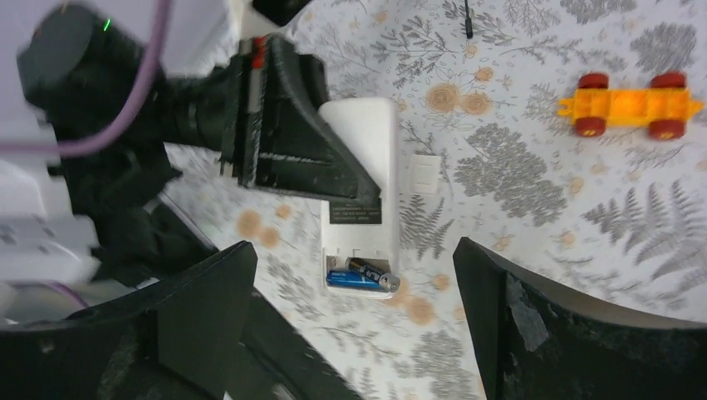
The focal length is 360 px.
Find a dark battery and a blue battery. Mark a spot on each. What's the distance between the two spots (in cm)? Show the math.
Dark battery: at (359, 266), depth ~ 24.0 cm
Blue battery: at (339, 278), depth ~ 24.6 cm
Offset in the image plane ~ 1.7 cm
Depth offset = 24.6 - 24.0 = 0.6 cm
Total distance = sqrt(offset in the image plane**2 + depth offset**2) = sqrt(1.7**2 + 0.6**2) = 1.8 cm
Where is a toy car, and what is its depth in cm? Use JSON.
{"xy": [659, 107], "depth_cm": 34.3}
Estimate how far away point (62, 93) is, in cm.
20.9
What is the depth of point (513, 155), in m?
0.400
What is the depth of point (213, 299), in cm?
10.6
